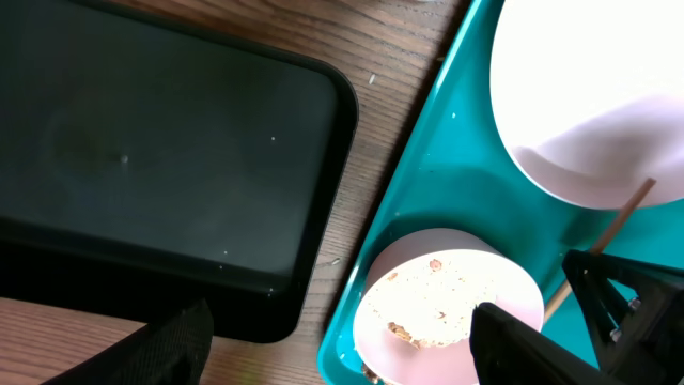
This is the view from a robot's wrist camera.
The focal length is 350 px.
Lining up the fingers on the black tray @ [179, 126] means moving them 9.9cm to the left and 1.6cm up.
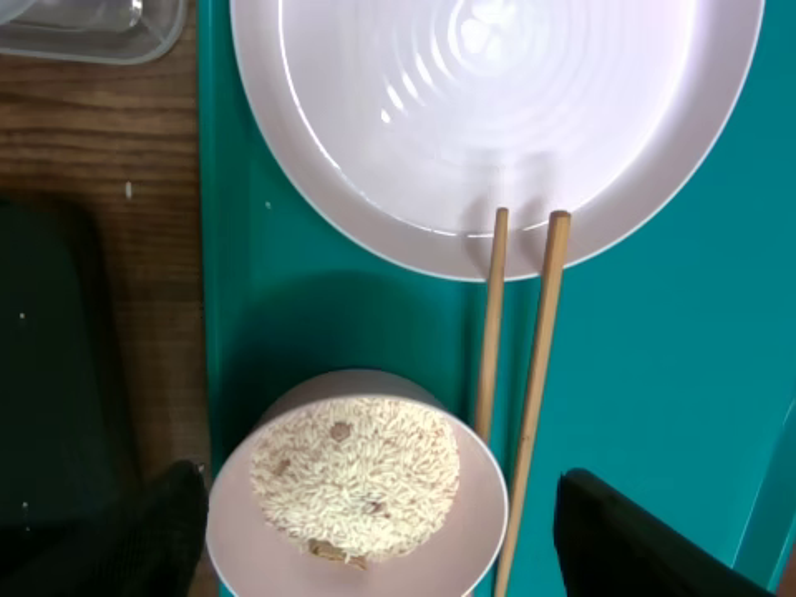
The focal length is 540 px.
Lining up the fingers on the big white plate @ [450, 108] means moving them 2.6cm to the right and 4.7cm up.
